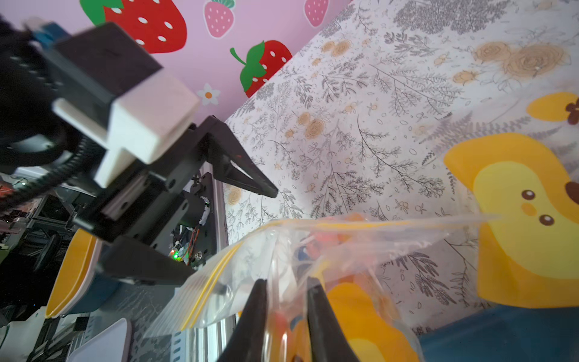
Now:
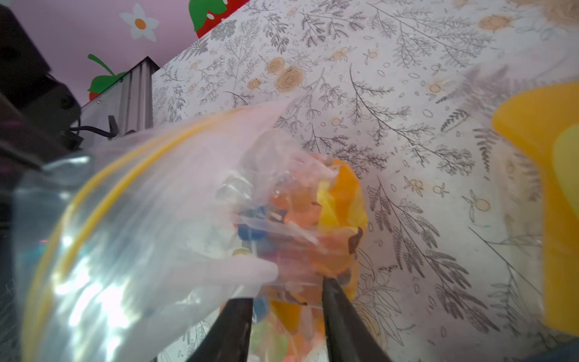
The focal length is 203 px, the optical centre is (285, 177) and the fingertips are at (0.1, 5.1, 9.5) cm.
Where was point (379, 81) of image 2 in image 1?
[378, 128]
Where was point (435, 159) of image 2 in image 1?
[417, 186]
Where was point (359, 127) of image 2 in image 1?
[364, 164]
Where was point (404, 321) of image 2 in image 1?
[394, 299]
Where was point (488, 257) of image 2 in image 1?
[451, 255]
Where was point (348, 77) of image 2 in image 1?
[356, 125]
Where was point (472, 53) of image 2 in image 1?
[447, 103]
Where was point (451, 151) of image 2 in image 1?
[429, 179]
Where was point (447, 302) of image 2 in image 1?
[422, 286]
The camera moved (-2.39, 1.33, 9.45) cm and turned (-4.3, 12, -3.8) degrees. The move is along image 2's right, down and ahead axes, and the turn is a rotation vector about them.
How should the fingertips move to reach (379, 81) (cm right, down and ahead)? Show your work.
Match in image 1: (378, 128)
Lens distortion: small
Without the rotation = (378, 128) rotated by (4.3, -12, 3.8) degrees = (335, 120)
Parallax in x = 335 − 379 = -44 px
Pixels from centre = 335 − 285 = 50 px
Depth = (focal length × move right − pixels from centre × move ahead) ÷ parallax = (203 × (-2.39) − 50 × 9.45) ÷ (-44) = (-485.17 − 472.5) ÷ (-44) = -957.67 ÷ (-44) = 21.8 cm
Right of the camera ≈ 10.1 cm
Down from the camera ≈ -9.6 cm
Offset = (right, down, depth) − fingertips = (10.1, -9.6, 21.8) − (0.1, 5.1, 9.5) = (10.0, -14.7, 12.3) cm
Between the fingers? no
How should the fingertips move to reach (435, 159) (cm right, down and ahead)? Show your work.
Match in image 1: (417, 186)
Lens distortion: small
Without the rotation = (417, 186) rotated by (4.3, -12, 3.8) degrees = (363, 177)
Parallax in x = 363 − 435 = -72 px
Pixels from centre = 363 − 285 = 78 px
Depth = (focal length × move right − pixels from centre × move ahead) ÷ parallax = (203 × (-2.39) − 78 × 9.45) ÷ (-72) = (-485.17 − 737.1) ÷ (-72) = -1222.27 ÷ (-72) = 17.0 cm
Right of the camera = (x − centre x) × depth ÷ focal length = (435 − 285) × 17.0 ÷ 203 = 12.6 cm
Down from the camera = (y − centre y) × depth ÷ focal length = (159 − 177) × 17.0 ÷ 203 = -1.5 cm
Offset = (right, down, depth) − fingertips = (12.6, -1.5, 17.0) − (0.1, 5.1, 9.5) = (12.5, -6.6, 7.5) cm
Between the fingers? no
